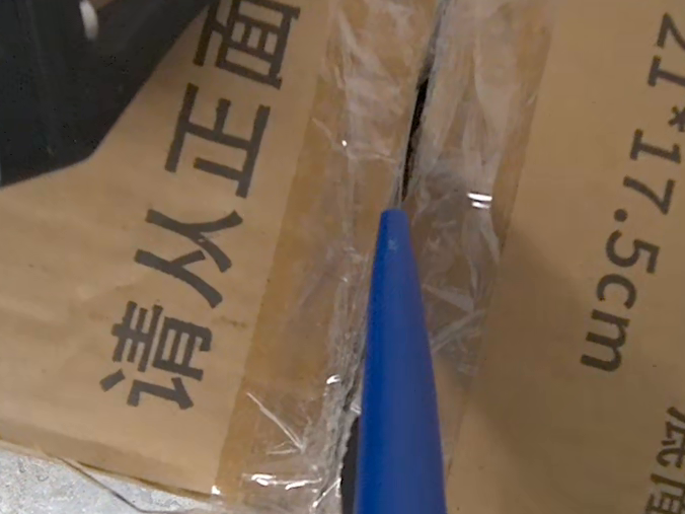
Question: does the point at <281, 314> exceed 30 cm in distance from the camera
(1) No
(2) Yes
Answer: 1

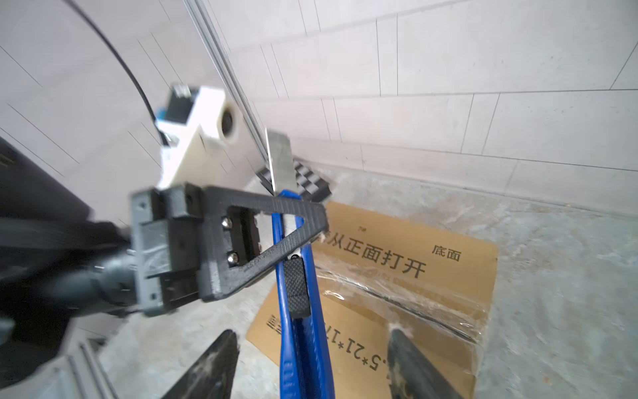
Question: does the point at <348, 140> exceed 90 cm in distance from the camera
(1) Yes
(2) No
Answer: 2

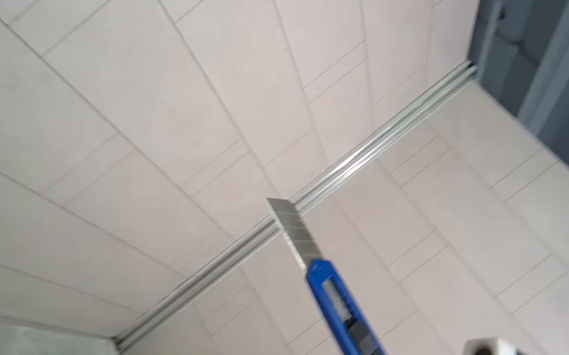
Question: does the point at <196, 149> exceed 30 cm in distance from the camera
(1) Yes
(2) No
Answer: 1

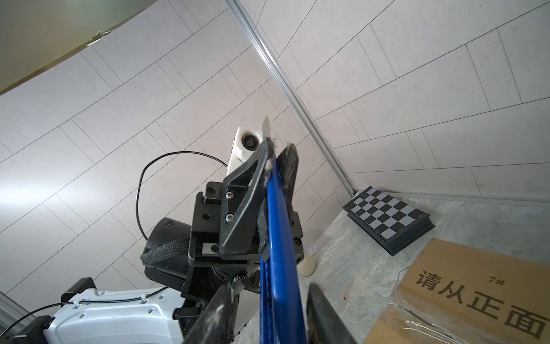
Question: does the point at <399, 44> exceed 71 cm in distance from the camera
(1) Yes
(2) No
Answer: 2

